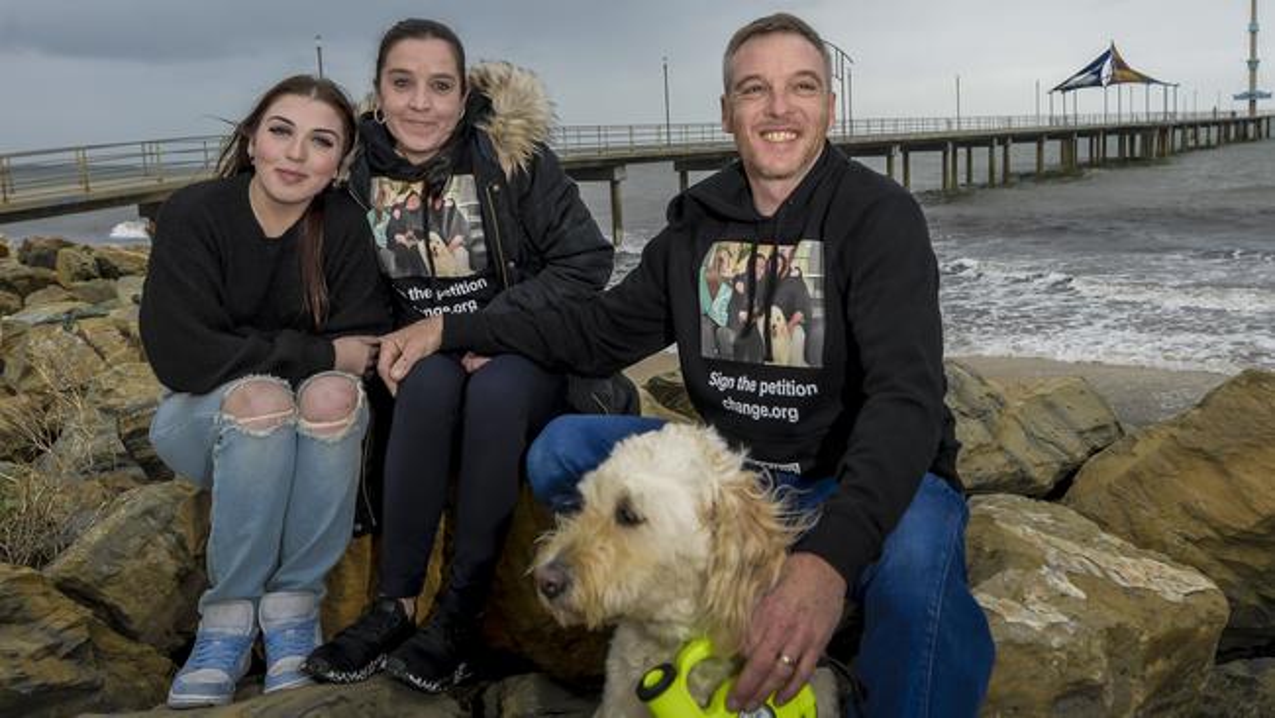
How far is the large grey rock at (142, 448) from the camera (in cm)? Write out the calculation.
Opposite edges: (137, 405), (153, 480)
Real span ≈ 35.2 cm
Span in the image = √((153 − 137)² + (480 − 405)²) = 77 px
Focal length ≈ 1040 px
Distance = focal length × real span ÷ span in the image = 1040 × 35.2 ÷ 77 = 475.4 cm
